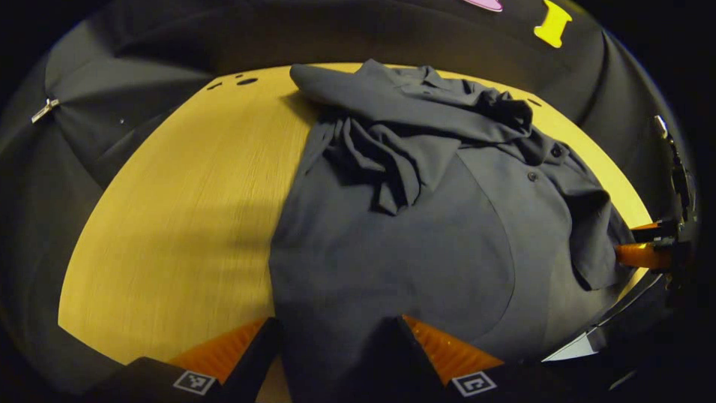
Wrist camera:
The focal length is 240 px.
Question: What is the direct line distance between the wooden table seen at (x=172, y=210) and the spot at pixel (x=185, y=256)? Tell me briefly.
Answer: roughly 2.9 inches

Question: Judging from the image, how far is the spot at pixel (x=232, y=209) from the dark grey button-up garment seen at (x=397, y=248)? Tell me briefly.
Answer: Estimated: 6.0 inches.

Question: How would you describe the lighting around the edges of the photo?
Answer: Dim, with very dark corners

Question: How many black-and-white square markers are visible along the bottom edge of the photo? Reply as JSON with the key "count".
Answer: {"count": 2}

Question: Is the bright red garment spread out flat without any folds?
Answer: No, the garment is dark grey, and its upper part is bunched up in folds.

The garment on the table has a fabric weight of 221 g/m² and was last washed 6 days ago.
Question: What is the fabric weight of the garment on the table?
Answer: The garment's fabric weight is 221 g/m².

